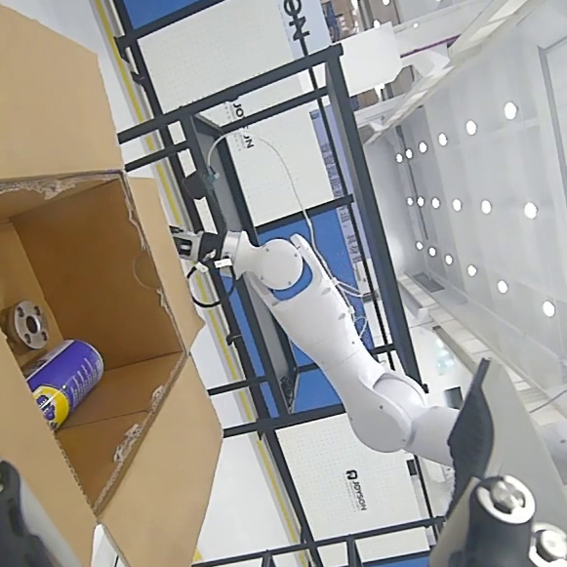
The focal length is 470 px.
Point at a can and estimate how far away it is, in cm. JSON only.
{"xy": [67, 374], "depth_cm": 48.8}
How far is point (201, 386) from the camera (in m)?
0.604
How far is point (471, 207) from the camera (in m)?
5.937
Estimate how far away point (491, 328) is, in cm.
599.6
